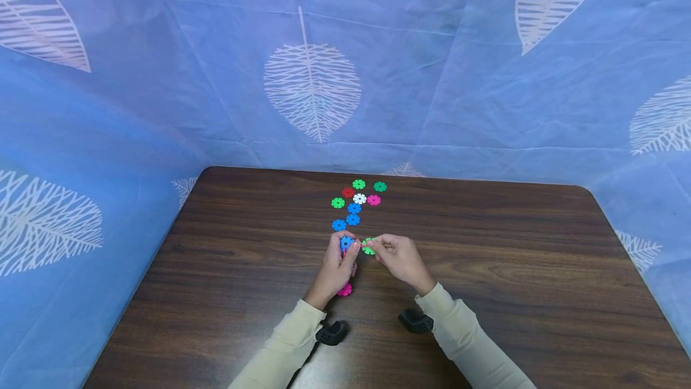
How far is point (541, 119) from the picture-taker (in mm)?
455

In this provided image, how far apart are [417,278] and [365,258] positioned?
0.163 meters

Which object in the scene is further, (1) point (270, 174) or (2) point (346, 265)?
(1) point (270, 174)

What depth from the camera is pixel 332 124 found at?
20.33 inches

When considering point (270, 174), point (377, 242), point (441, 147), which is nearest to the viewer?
point (377, 242)

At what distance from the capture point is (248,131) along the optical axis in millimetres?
548

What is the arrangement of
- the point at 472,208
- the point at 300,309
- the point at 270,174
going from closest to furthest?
the point at 300,309
the point at 472,208
the point at 270,174

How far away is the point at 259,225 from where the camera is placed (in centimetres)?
59.7

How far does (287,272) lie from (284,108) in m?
0.360

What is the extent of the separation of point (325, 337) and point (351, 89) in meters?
0.451

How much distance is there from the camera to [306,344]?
391 mm

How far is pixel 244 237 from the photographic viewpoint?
1.906 feet

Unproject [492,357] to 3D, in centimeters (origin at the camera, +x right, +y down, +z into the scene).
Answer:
(20.5, 23.9, 34.2)

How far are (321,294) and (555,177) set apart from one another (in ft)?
2.042

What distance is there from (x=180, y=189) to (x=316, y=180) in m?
0.330

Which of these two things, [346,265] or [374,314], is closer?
[346,265]

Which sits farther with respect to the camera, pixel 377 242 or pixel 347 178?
pixel 347 178

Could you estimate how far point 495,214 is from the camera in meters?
0.600

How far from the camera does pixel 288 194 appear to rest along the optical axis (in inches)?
25.54

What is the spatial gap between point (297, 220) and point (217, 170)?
0.287 m

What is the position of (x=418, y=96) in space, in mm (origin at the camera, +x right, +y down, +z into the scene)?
(135, -183, 430)

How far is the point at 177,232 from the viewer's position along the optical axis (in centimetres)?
59.5

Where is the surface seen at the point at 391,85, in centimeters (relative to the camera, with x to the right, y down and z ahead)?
(8.6, -19.6, 41.5)
